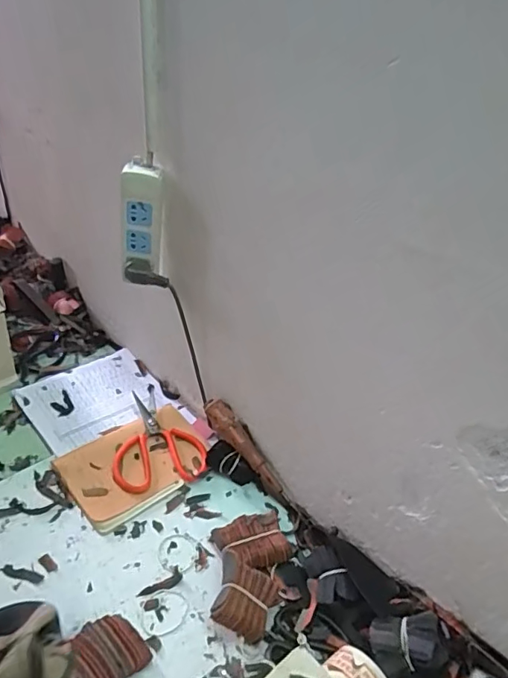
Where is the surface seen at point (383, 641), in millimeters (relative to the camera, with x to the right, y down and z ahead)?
(135, 317, 534)

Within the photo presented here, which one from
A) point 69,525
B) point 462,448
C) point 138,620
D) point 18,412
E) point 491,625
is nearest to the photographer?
point 462,448

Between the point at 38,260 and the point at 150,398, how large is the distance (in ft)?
1.44

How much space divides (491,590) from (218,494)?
0.36 metres

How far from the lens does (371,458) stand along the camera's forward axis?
0.57 metres

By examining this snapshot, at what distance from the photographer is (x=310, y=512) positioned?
2.276 feet

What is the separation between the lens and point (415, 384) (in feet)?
1.64

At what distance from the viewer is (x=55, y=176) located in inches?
39.87

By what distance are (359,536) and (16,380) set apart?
0.60 m

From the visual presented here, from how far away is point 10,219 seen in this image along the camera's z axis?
1.11 meters

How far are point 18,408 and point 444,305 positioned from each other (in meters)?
0.67

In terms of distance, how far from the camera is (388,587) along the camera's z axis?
591 millimetres

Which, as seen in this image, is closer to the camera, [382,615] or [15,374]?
[382,615]

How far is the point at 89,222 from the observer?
1156 mm

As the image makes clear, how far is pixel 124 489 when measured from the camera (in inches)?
27.63

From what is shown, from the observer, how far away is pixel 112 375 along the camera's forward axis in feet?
2.91

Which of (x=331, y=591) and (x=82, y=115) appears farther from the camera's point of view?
(x=82, y=115)

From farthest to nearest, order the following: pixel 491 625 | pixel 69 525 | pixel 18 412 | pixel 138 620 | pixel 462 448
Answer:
pixel 18 412
pixel 69 525
pixel 138 620
pixel 491 625
pixel 462 448

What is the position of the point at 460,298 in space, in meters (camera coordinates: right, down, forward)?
(0.178, -0.035, 0.438)

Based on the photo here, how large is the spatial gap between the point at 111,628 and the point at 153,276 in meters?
0.43

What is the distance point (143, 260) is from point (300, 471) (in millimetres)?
362

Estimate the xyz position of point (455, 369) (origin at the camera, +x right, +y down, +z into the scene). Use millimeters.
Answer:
(183, 27, 462)

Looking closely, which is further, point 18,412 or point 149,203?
point 18,412
